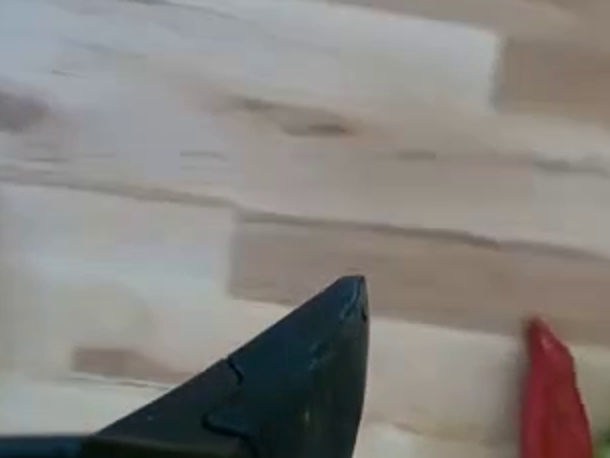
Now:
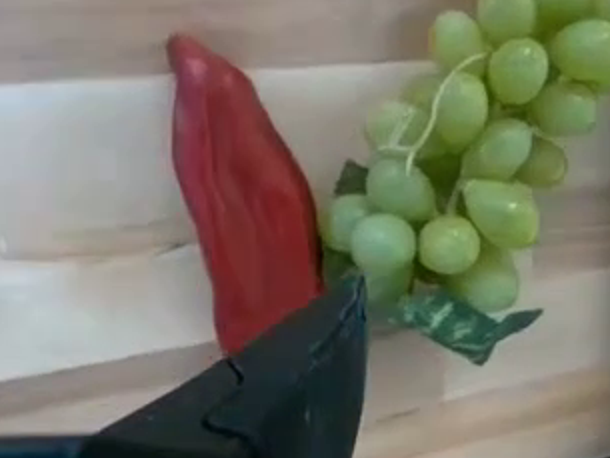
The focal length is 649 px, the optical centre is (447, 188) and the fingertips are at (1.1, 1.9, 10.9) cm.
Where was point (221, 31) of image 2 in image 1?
[561, 318]
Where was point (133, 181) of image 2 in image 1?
[480, 397]
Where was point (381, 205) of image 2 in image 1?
out of view
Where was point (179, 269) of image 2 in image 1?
out of view
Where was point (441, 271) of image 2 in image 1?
out of view
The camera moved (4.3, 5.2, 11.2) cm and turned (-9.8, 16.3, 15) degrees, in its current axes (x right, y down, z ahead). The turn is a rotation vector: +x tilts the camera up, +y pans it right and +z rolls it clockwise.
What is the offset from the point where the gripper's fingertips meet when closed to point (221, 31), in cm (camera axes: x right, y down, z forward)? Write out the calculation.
In image 1: (561, 318)
Lens distortion: small
Corrected for the turn = (561, 318) rotated by (9.8, -16.3, -15) degrees = (391, 196)
Disparity in x = 391 - 221 = 170 px
Pixels from centre = 391 - 447 = -56 px
Depth = (focal length · move right - pixels from centre · move ahead) / disparity = (649 · 4.3 - (-56) · 11.2) / 170 = (2790.7 - (-627.2)) / 170 = 3417.9 / 170 = 20.1 cm
Right of the camera = (x - centre x) · depth / focal length = (221 - 447) · 20.1 / 649 = -7.0 cm
Down from the camera = (y - centre y) · depth / focal length = (31 - 188) · 20.1 / 649 = -4.9 cm
From the fingertips = (right, down, depth) - fingertips = (-7.0, -4.9, 20.1) - (1.1, 1.9, 10.9) = (-8.1, -6.8, 9.2) cm
Between the fingers? no
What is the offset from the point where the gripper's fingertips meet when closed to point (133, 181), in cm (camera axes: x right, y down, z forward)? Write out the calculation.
In image 1: (480, 397)
Lens distortion: small
Corrected for the turn = (480, 397) rotated by (9.8, -16.3, -15) degrees = (335, 291)
Disparity in x = 335 - 133 = 202 px
Pixels from centre = 335 - 447 = -112 px
Depth = (focal length · move right - pixels from centre · move ahead) / disparity = (649 · 4.3 - (-112) · 11.2) / 202 = (2790.7 - (-1254.4)) / 202 = 4045.1 / 202 = 20.0 cm
Right of the camera = (x - centre x) · depth / focal length = (133 - 447) · 20.0 / 649 = -9.7 cm
Down from the camera = (y - centre y) · depth / focal length = (181 - 188) · 20.0 / 649 = -0.2 cm
From the fingertips = (right, down, depth) - fingertips = (-9.7, -0.2, 20.0) - (1.1, 1.9, 10.9) = (-10.8, -2.1, 9.1) cm
Between the fingers? no
